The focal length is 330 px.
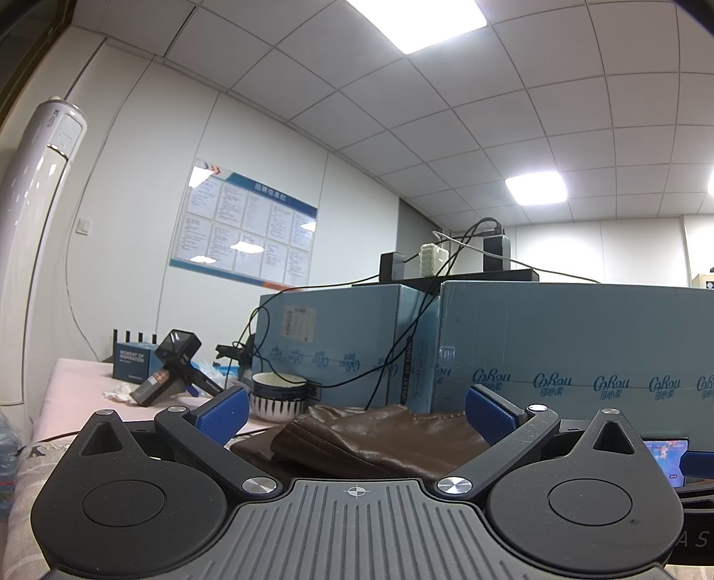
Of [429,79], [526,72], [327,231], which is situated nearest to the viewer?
[526,72]

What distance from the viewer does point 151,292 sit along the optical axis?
181.1 cm

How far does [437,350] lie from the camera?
1.543 ft

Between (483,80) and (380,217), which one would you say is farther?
(380,217)

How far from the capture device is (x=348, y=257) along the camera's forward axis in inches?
123.19

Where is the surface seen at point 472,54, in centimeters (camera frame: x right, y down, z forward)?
(67.3, -152.8, 149.8)

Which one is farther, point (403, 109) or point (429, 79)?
point (403, 109)

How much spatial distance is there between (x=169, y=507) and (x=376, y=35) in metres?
2.183

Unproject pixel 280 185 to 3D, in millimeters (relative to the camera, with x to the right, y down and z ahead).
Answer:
(-646, -985, 2524)

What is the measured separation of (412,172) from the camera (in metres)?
3.135

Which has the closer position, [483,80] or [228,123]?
[483,80]

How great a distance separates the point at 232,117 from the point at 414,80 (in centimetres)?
137.1

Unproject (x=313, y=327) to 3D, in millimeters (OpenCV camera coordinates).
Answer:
(-97, 40, 683)

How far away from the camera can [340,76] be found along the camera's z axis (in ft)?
6.203

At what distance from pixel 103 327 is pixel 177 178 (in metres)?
1.079

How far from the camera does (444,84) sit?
71.80 inches

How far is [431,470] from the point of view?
0.215 meters

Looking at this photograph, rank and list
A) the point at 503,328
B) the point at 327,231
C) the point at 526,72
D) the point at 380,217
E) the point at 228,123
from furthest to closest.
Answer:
the point at 380,217 → the point at 327,231 → the point at 228,123 → the point at 526,72 → the point at 503,328

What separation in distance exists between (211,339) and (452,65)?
7.948 feet

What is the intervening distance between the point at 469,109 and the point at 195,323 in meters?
2.455

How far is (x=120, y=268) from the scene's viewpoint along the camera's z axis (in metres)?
1.645

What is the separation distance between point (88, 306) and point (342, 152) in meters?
2.497

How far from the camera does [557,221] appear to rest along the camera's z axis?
350.6 centimetres
